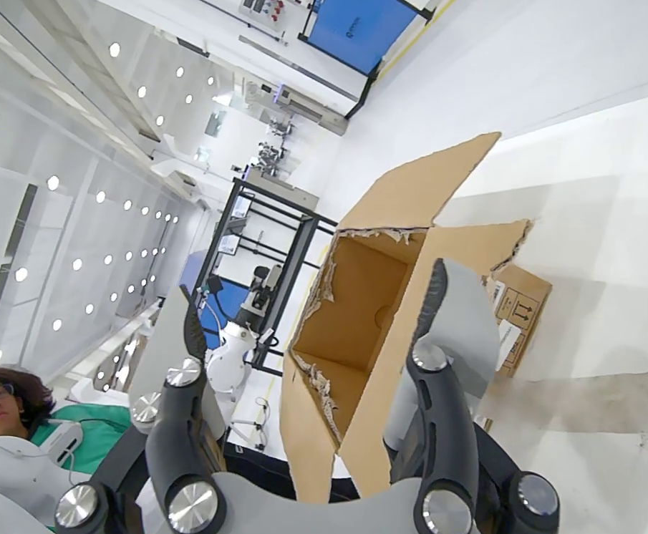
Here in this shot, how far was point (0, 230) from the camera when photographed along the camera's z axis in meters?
4.317

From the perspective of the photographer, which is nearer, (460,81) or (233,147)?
(460,81)

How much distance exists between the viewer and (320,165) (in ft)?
18.893

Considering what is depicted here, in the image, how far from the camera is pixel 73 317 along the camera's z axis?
19.889 ft

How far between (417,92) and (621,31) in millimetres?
2055

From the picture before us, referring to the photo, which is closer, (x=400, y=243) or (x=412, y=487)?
(x=412, y=487)

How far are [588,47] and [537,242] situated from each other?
5.026ft

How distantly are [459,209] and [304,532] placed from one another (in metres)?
0.578

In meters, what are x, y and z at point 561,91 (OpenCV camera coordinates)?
(1.002, -0.749, 1.398)

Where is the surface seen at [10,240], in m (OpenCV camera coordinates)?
(-4.218, -0.353, 4.508)

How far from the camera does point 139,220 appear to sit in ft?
21.409

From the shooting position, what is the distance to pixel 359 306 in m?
0.619

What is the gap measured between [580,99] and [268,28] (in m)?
4.402

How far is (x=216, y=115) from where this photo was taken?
6374 millimetres

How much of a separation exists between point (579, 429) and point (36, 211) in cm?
625.2

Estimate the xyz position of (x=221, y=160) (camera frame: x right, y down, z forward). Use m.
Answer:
(-1.988, -1.948, 6.473)

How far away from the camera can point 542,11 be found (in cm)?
171.2

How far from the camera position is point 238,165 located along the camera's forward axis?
21.321ft

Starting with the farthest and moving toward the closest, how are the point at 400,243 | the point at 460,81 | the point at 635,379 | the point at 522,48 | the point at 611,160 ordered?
the point at 460,81
the point at 522,48
the point at 400,243
the point at 611,160
the point at 635,379

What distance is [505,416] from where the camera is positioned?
0.342 m

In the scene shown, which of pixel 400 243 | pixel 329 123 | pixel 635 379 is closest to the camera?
pixel 635 379

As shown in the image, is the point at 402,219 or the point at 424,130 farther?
the point at 424,130

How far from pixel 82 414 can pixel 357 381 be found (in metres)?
0.866
